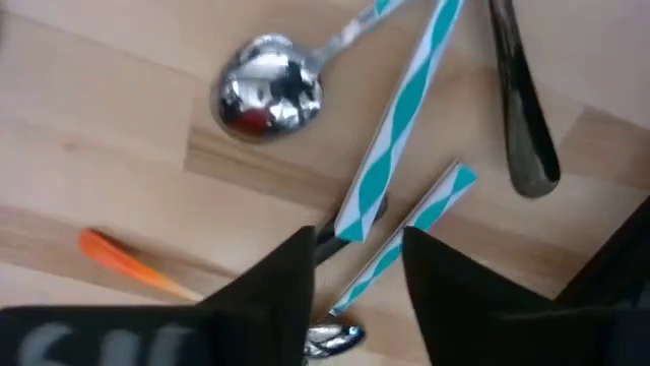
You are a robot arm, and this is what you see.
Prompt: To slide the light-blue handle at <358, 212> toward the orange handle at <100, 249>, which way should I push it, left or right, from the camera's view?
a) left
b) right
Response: a)

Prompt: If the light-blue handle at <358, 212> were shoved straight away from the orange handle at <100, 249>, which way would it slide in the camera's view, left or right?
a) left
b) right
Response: b)

